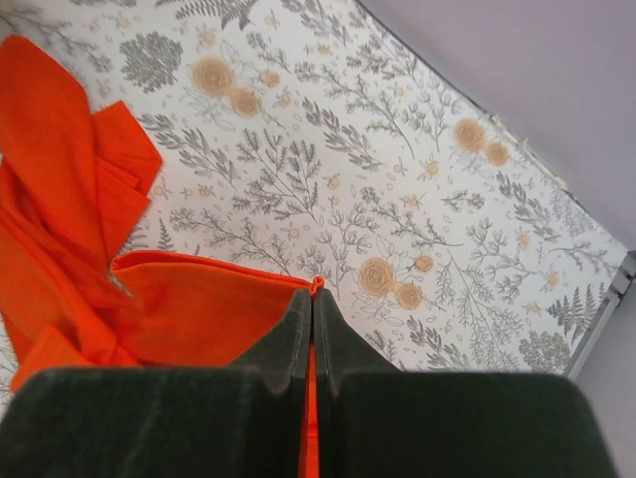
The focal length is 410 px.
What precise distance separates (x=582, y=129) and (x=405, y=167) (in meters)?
0.195

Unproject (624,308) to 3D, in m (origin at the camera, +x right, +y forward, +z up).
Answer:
(0.393, 0.512, -0.089)

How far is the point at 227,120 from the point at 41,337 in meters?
0.250

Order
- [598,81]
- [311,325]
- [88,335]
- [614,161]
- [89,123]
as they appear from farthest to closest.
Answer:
[614,161], [598,81], [89,123], [88,335], [311,325]

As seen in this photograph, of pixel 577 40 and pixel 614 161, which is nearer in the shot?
pixel 577 40

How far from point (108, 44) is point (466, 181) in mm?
396

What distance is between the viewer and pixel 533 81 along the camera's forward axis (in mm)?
428

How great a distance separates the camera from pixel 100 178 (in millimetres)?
361

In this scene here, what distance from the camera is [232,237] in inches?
15.42

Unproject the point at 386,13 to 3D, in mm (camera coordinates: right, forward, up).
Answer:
(78, 467, 259)

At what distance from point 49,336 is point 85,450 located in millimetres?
341

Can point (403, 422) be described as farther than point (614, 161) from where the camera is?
No

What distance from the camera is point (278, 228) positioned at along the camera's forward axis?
404mm

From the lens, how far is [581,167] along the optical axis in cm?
47.5

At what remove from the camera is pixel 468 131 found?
471mm

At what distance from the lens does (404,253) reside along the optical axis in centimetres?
43.1

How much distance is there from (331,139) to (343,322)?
1.134 ft

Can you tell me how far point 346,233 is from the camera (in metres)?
0.420

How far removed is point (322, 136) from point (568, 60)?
248 millimetres

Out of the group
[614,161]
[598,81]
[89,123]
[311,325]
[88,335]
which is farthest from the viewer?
[614,161]

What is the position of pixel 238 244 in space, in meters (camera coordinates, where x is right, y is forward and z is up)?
(-0.077, 0.392, -0.005)

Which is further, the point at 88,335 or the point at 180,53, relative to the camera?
the point at 180,53

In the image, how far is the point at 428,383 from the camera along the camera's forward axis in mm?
33
